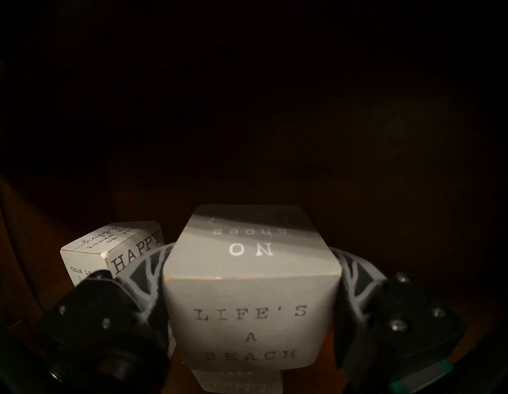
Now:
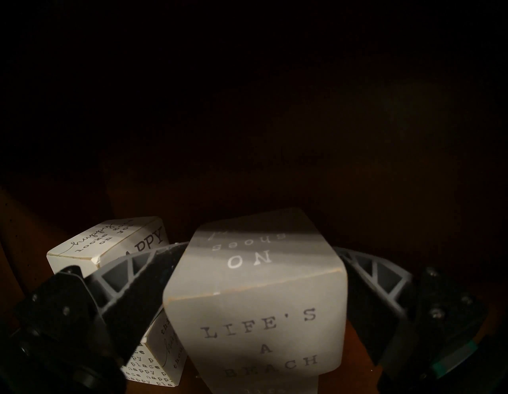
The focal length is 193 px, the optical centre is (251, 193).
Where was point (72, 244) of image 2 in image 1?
[83, 242]
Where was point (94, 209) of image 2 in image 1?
[99, 211]
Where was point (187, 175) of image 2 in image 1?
[185, 184]
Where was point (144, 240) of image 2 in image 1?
[143, 240]
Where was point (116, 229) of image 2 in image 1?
[121, 231]
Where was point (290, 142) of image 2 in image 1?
[276, 157]
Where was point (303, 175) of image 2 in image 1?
[287, 187]
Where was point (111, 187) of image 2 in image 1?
[115, 191]
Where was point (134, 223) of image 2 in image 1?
[136, 226]
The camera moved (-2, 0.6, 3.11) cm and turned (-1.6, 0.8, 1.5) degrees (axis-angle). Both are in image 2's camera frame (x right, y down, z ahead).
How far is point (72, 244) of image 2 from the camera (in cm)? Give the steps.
Same point in image 1: (83, 242)
Lens distortion: too large to triangulate
Depth by eye ≈ 13.5 cm
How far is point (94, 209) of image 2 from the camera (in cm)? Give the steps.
Same point in image 1: (99, 211)
Lens distortion: too large to triangulate
Depth by eye ≈ 42.5 cm
